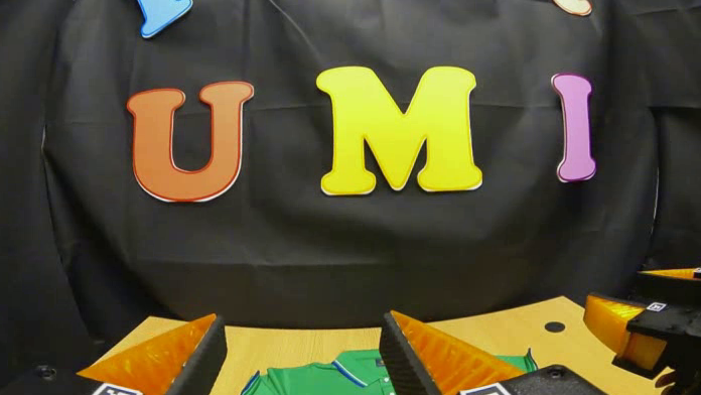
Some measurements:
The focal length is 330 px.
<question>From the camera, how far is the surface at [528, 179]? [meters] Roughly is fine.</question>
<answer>0.64 m.</answer>
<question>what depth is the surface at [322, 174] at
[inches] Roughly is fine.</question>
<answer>26 in.</answer>
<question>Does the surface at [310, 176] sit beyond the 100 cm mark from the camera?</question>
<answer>No.</answer>
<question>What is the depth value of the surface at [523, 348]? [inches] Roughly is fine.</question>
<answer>20 in.</answer>
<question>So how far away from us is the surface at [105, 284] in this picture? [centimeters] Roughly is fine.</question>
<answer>62 cm.</answer>
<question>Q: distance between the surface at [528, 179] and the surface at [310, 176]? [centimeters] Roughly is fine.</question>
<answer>48 cm.</answer>
